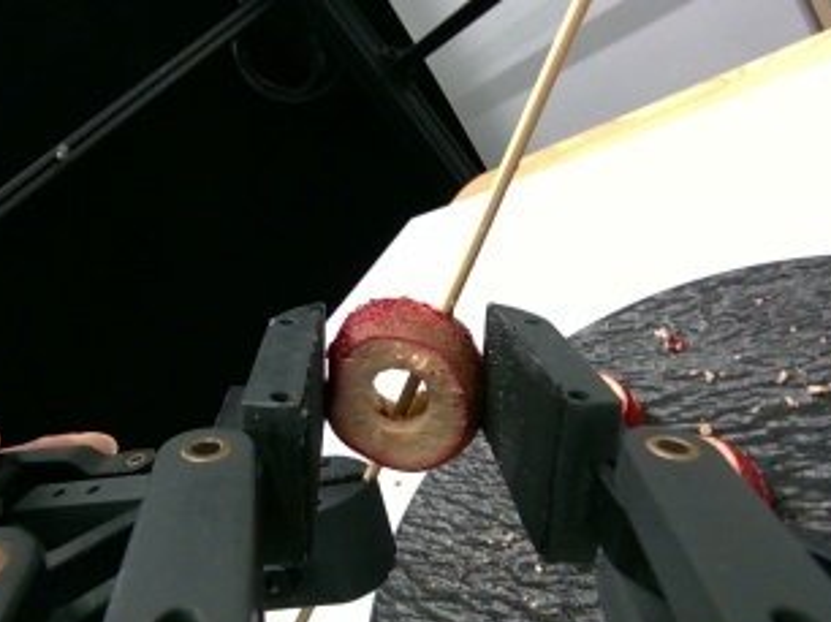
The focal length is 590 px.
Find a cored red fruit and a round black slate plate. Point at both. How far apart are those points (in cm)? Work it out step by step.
Cored red fruit: pixel (397, 335), depth ≈ 10.5 cm
Round black slate plate: pixel (824, 321), depth ≈ 17.6 cm
Difference in the image plane ≈ 13.3 cm
Depth difference = 17.6 - 10.5 = 7.1 cm
Total distance = √(difference in the image plane² + depth difference²) = √(13.3² + 7.1²) = 15.1 cm
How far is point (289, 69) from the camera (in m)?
1.445
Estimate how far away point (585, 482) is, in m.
0.076
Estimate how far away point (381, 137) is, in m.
1.538
